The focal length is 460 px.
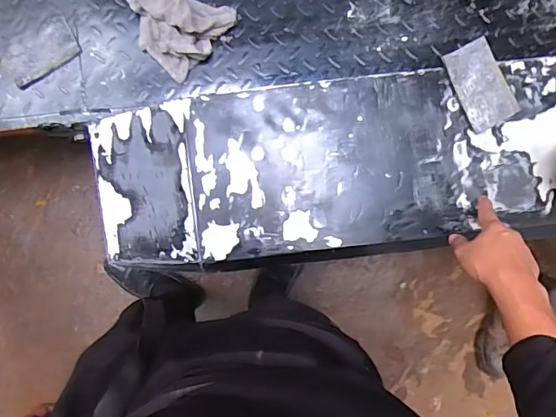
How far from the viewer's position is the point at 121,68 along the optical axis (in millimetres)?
719

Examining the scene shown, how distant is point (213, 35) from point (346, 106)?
0.247 m

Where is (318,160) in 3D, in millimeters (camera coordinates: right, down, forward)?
(56, -66, 639)

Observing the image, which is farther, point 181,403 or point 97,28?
point 97,28

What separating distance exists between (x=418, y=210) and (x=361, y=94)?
181mm

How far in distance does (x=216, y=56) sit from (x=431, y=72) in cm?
32.7

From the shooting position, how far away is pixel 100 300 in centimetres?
127.8

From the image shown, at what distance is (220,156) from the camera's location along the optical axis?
24.76 inches

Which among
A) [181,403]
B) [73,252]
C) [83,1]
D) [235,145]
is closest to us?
[181,403]

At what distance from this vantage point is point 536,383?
0.419 m

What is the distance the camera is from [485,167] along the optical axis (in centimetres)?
65.2

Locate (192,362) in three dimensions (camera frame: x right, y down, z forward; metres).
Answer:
(-0.074, 0.133, 0.394)

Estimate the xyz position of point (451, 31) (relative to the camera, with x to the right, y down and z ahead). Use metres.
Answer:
(0.278, -0.285, 0.748)

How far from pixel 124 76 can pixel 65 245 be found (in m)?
0.690

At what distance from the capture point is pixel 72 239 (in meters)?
1.247

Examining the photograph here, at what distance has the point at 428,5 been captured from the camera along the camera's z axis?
0.746 m

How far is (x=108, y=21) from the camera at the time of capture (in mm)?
715

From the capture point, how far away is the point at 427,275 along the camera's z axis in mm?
1320

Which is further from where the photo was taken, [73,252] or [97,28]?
[73,252]

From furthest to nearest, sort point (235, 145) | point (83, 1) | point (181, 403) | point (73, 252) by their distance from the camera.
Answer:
point (73, 252)
point (83, 1)
point (235, 145)
point (181, 403)

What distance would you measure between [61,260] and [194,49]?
816mm

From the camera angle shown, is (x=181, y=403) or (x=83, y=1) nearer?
(x=181, y=403)

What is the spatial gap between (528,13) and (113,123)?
2.245 feet
